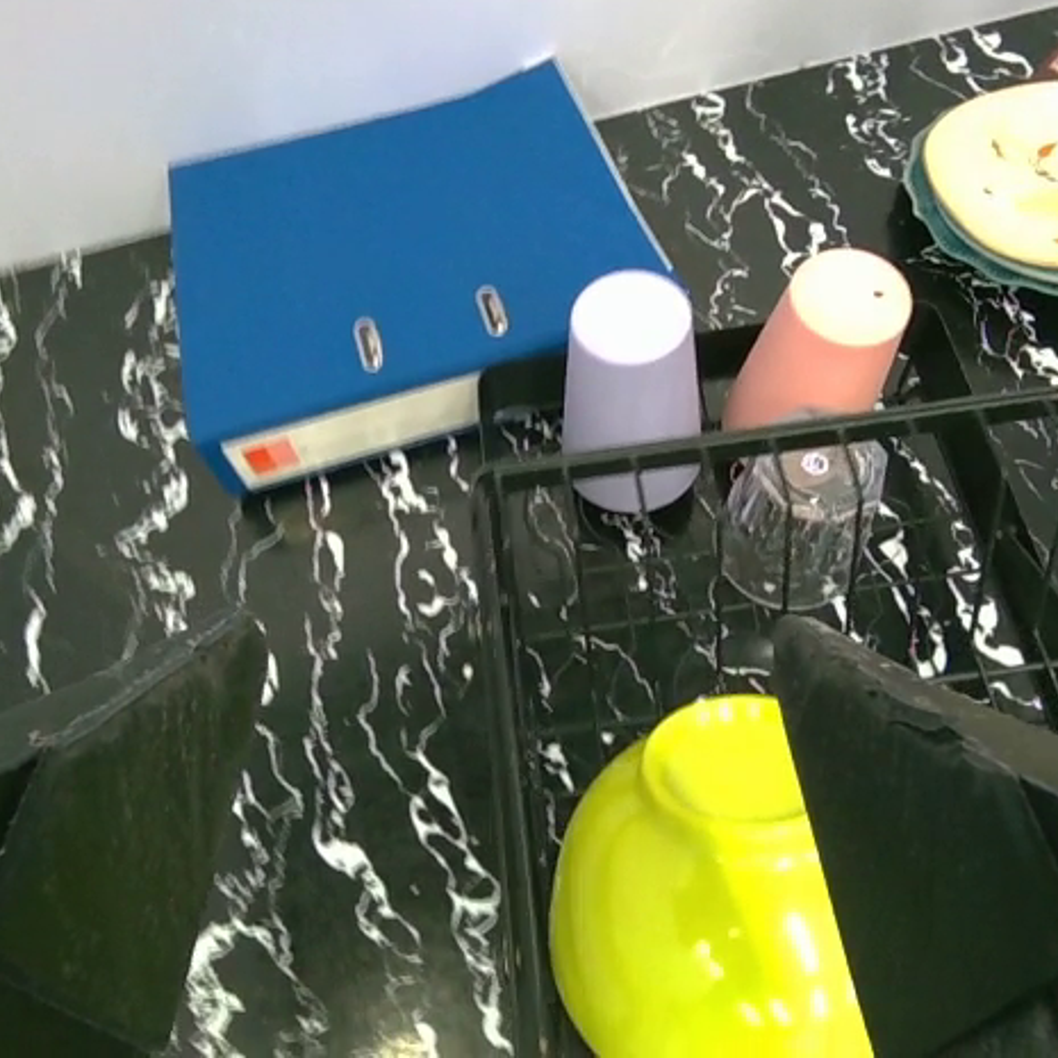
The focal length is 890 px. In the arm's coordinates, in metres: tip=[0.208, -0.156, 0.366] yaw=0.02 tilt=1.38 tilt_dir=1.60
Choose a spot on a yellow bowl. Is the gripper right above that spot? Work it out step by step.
Yellow bowl: at (692, 927)
Going straight down, the gripper lands at: (566, 894)
Error right in the image ≈ 0.034 m
Error up in the image ≈ -0.038 m
Image right, in the arm's axes = (cos(yaw), sin(yaw)) = (cos(0.02), sin(0.02)) = (1.000, 0.020)
Image up, in the arm's axes = (-sin(yaw), cos(yaw)) = (-0.020, 1.000)
Move = error right · image right + error up · image up = 0.034 · (1.000, 0.020) + (-0.038) · (-0.020, 1.000) = (0.035, -0.037) m
Target = tip + move = (0.208, -0.156) + (0.035, -0.037) = (0.243, -0.193) m
Distance to move = √(0.035² + (-0.037)²) = 0.051 m
Lined up (within 0.02 m)? 0.051 ≥ 0.02, so no
